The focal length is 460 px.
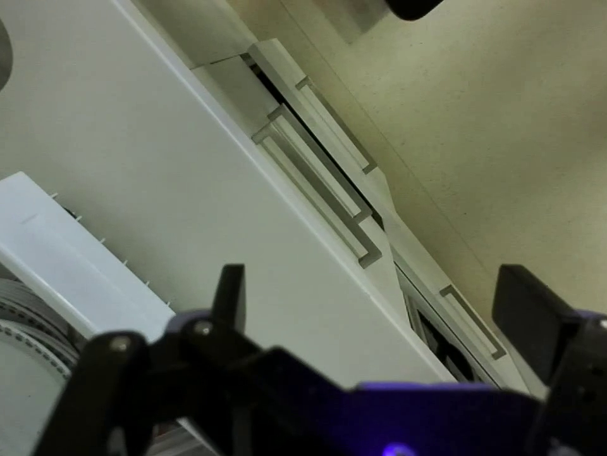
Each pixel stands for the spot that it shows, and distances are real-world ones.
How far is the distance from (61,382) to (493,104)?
1.280 metres

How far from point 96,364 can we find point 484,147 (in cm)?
145.6

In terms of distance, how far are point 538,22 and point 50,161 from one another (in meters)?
1.266

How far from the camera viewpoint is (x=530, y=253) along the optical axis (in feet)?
5.099

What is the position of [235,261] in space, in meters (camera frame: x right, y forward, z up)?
(-0.080, 0.539, -0.039)

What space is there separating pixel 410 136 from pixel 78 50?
1.101m

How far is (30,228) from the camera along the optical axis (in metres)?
0.423

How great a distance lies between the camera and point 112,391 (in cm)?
9.0

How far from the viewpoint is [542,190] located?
4.774 ft

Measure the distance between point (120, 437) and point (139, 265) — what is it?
0.493 m

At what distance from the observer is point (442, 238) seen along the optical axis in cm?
155.6

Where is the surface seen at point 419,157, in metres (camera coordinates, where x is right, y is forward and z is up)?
(0.352, 1.431, 0.215)

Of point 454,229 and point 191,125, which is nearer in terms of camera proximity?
point 191,125

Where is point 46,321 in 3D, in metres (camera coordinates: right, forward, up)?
(-0.289, 0.508, -0.105)

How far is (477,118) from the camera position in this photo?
4.498 feet

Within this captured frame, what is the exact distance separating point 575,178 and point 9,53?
1465mm

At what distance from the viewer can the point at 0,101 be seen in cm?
47.4

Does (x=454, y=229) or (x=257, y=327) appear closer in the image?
(x=257, y=327)

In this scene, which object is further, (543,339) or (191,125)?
(191,125)

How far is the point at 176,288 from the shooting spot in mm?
560

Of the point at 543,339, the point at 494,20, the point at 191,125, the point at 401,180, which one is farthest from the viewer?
the point at 401,180

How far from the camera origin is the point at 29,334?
1.617 feet

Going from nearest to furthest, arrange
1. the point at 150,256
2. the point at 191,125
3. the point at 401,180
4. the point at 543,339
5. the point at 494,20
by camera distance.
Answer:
the point at 543,339, the point at 191,125, the point at 150,256, the point at 494,20, the point at 401,180
